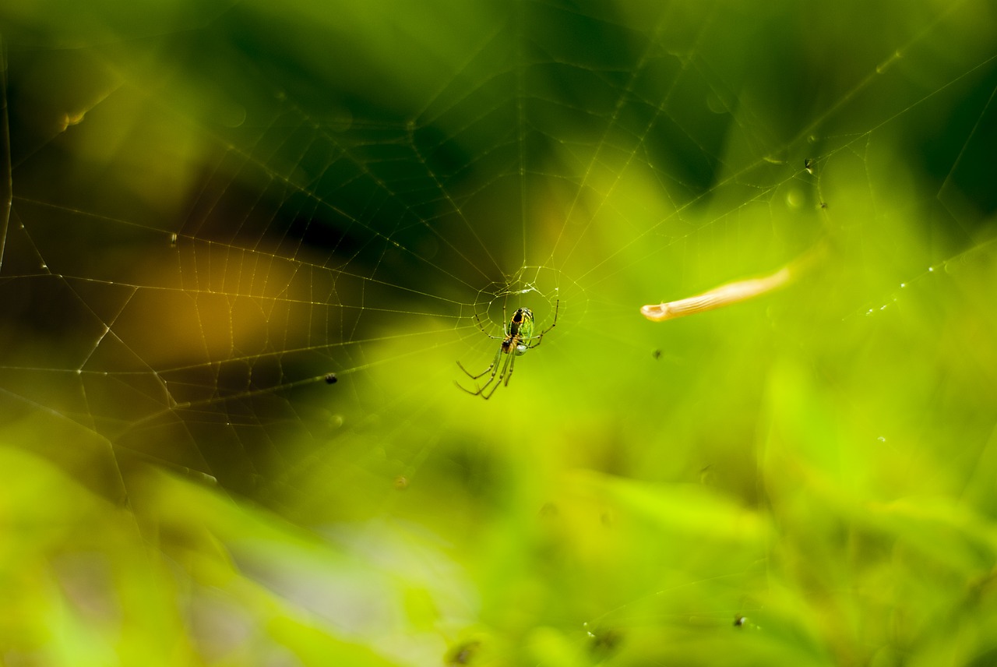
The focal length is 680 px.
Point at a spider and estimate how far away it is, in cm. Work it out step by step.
Pixel: (509, 348)
Opposite edges: (473, 395), (558, 299)
Span in pixels = sqrt((558 - 473)^2 + (395 - 299)^2) = 128 px
Physical span: about 1.8 cm
Depth = focal length * physical span / span in pixels = 680 * 1.8 / 128 = 9.6 cm
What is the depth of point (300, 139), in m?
0.07
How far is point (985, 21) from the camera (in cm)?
6.2
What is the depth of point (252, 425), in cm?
7.8
